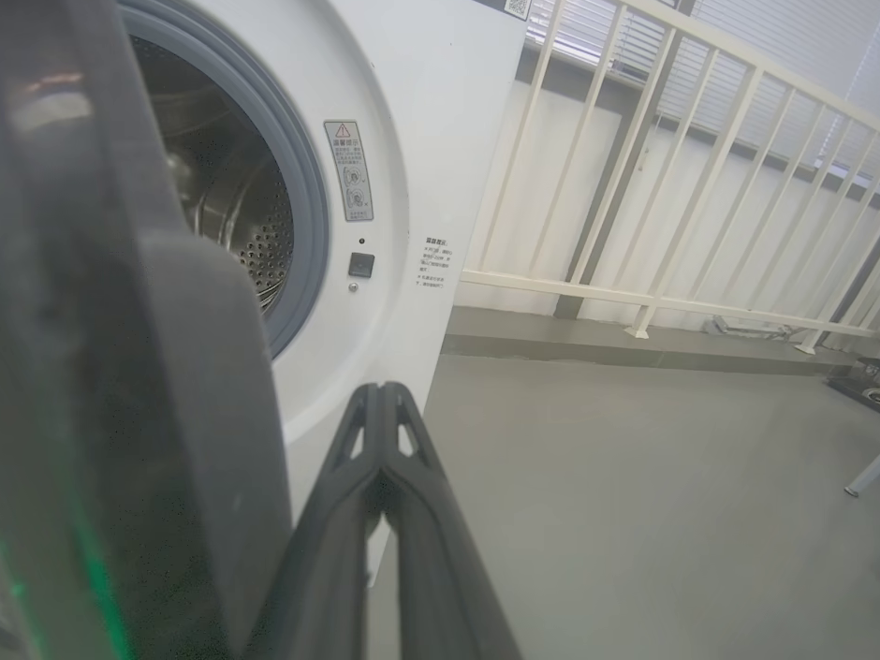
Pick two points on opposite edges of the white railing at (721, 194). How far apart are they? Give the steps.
Actual size: about 82.1 cm
Endpoints: (678, 310), (773, 61)
Apparent size = sqrt((773 - 678)^2 + (310 - 61)^2) = 267 px
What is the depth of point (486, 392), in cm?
114.3
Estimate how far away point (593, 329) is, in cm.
160.9
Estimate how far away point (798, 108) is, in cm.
142.2
